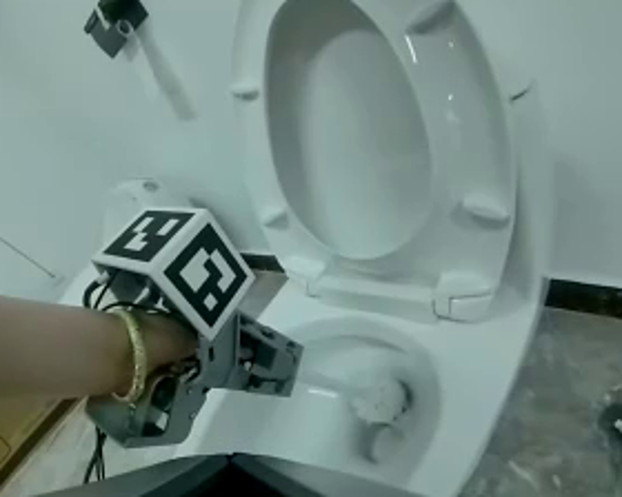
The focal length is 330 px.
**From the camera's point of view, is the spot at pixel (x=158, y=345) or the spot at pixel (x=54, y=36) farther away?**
the spot at pixel (x=54, y=36)

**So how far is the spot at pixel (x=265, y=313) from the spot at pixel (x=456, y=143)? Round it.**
approximately 15 inches

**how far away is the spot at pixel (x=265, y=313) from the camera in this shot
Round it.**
approximately 22 inches

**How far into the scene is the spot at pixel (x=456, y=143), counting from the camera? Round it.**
approximately 13 inches

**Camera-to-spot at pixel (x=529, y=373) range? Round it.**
approximately 27 inches

